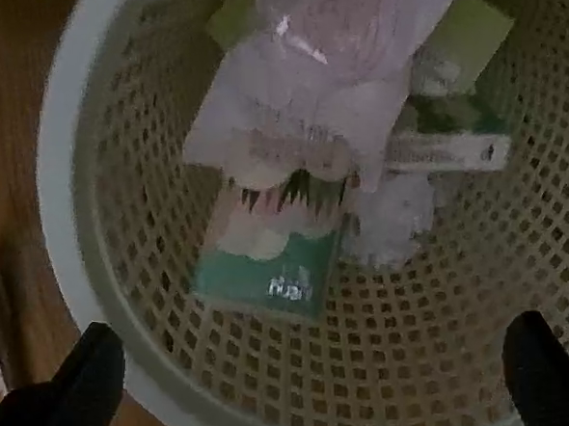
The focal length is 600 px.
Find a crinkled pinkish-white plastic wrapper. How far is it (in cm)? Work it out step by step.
Position in the image: (310, 93)
Edges: (250, 35), (407, 94)
Span in pixels = sqrt((407 - 250)^2 + (94 - 35)^2) = 168 px
Actual span ≈ 6.8 cm
Distance = focal length * actual span / span in pixels = 600 * 6.8 / 168 = 24.3 cm
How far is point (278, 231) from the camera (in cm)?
22.8
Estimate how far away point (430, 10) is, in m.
0.222
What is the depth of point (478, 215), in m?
0.335
